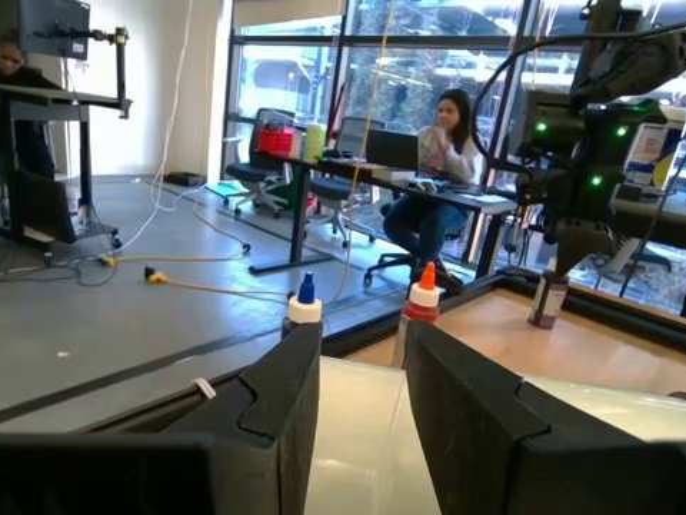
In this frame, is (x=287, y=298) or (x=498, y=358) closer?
(x=498, y=358)

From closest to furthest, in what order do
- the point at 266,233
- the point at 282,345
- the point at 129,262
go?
1. the point at 282,345
2. the point at 129,262
3. the point at 266,233

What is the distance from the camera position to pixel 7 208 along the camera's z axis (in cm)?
284.7

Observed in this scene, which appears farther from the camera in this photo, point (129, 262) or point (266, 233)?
point (266, 233)

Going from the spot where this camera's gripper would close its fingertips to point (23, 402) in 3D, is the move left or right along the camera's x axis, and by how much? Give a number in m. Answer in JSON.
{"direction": "left", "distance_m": 1.171}

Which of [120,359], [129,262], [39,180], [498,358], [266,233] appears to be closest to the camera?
[498,358]

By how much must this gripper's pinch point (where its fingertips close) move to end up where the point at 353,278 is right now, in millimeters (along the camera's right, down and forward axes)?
(65, 129, 3219)

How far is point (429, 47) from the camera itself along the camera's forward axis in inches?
147.31

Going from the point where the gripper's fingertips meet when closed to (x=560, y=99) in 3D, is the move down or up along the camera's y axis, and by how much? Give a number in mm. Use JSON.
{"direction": "up", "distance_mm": 200}

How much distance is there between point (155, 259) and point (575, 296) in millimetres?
2856

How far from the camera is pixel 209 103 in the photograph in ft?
16.110

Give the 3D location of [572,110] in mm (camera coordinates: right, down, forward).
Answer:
(259, -166, 543)

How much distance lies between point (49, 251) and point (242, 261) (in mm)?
1248

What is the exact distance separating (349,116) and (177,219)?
173.6 centimetres

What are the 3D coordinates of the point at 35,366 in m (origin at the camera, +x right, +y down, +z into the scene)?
(-1.269, 0.450, 1.803)

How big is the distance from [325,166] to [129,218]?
7.225 ft

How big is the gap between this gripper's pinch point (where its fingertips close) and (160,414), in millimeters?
294

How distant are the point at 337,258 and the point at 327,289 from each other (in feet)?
1.994

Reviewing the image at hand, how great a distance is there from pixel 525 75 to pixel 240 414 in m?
3.795

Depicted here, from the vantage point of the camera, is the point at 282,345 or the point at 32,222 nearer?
the point at 282,345

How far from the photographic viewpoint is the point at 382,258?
139.96 inches

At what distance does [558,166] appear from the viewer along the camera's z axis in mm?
580

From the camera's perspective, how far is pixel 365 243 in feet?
13.389

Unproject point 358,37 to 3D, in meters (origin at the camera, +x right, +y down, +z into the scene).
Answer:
(0.120, -1.891, 4.013)

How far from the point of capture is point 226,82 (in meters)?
4.946

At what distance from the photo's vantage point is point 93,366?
6.126ft

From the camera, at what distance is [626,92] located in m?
0.516
